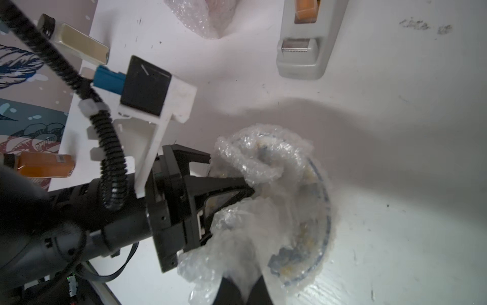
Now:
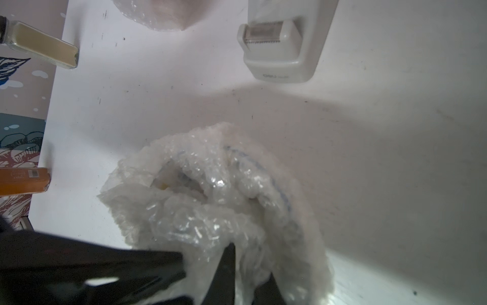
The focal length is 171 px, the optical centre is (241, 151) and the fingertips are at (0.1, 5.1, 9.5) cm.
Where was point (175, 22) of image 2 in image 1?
[216, 32]
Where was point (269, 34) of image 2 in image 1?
[299, 46]
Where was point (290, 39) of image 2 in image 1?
[313, 50]
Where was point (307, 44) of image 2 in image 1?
[322, 53]
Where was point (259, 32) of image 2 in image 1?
[293, 45]
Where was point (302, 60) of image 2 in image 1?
[318, 64]
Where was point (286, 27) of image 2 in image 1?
[311, 42]
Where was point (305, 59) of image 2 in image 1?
[320, 63]
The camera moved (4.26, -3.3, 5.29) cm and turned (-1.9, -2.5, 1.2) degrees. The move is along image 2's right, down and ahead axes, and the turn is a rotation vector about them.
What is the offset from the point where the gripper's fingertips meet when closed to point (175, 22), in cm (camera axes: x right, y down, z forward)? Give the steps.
In image 1: (216, 32)
Lens distortion: small
Without the rotation = (216, 32) rotated by (1.9, 2.5, -1.2) degrees = (220, 25)
Shift in x = 220 − 175 = 45 px
Pixels from centre = 220 − 241 = -21 px
Depth = (focal length × move right − pixels from centre × move ahead) ÷ shift = (171 × 4.26 − (-21) × 5.29) ÷ 45 = (728.46 − (-111.09)) ÷ 45 = 839.55 ÷ 45 = 18.7 cm
Right of the camera ≈ -7.2 cm
Down from the camera ≈ -13.1 cm
From the fingertips = (right, down, depth) − fingertips = (-7.2, -13.1, 18.7) − (0.1, 5.1, 9.5) = (-7.3, -18.2, 9.2) cm
Between the fingers? no
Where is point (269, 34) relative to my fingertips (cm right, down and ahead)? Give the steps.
In image 1: (299, 46)
Lens distortion: small
Without the rotation = (299, 46) rotated by (1.9, 2.5, -1.2) degrees = (306, 35)
Shift in x = 306 − 269 = 37 px
Pixels from centre = 306 − 241 = 65 px
Depth = (focal length × move right − pixels from centre × move ahead) ÷ shift = (171 × 4.26 − 65 × 5.29) ÷ 37 = (728.46 − 343.85) ÷ 37 = 384.61 ÷ 37 = 10.4 cm
Right of the camera ≈ 1.7 cm
Down from the camera ≈ -6.6 cm
From the fingertips = (right, down, depth) − fingertips = (1.7, -6.6, 10.4) − (0.1, 5.1, 9.5) = (1.6, -11.7, 0.9) cm
Between the fingers? no
